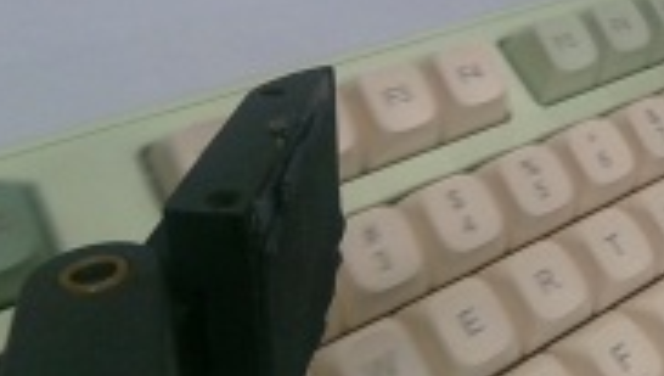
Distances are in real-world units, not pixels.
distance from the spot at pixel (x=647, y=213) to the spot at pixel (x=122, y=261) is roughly 12.2 centimetres
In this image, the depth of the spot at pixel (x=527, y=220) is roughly 15.4 centimetres.
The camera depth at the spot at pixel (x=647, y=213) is 16.1 centimetres.
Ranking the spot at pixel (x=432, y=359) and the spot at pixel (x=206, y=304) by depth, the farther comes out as the spot at pixel (x=432, y=359).
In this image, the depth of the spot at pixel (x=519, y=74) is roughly 17.9 centimetres.
